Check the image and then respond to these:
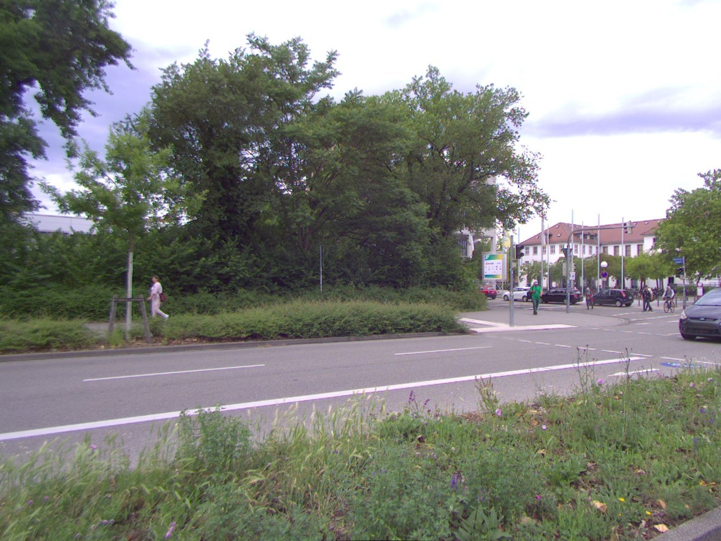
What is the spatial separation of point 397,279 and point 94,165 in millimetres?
14976

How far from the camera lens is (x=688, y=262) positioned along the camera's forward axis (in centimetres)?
4130

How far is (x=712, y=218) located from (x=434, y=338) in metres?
37.0

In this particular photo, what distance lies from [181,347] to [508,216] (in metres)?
26.2

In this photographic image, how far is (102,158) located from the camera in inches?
431

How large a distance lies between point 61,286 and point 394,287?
13.9 metres

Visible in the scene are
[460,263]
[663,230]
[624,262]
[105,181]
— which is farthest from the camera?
[624,262]

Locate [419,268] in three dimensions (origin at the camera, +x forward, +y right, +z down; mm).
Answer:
(24119, 3222, -135)

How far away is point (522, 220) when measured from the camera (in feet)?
111

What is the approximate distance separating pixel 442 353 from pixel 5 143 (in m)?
36.7

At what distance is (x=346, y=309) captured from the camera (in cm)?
1347

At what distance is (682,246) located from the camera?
36.3 meters

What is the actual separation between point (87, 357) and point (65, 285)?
836 centimetres

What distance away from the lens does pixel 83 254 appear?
655 inches

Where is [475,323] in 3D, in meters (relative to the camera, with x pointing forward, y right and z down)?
(16.75, 4.40, 1.95)

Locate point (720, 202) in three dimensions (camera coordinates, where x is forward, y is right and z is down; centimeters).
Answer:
(3624, 3076, -559)

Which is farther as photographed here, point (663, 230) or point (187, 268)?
point (663, 230)

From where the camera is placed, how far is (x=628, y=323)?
18033 mm

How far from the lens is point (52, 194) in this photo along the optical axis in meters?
10.4

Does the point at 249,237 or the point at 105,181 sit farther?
the point at 249,237

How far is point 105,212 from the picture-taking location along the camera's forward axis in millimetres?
10398

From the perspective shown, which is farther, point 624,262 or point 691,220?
point 624,262

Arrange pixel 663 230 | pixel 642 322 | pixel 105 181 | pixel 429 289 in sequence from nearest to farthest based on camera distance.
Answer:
pixel 105 181 < pixel 642 322 < pixel 429 289 < pixel 663 230
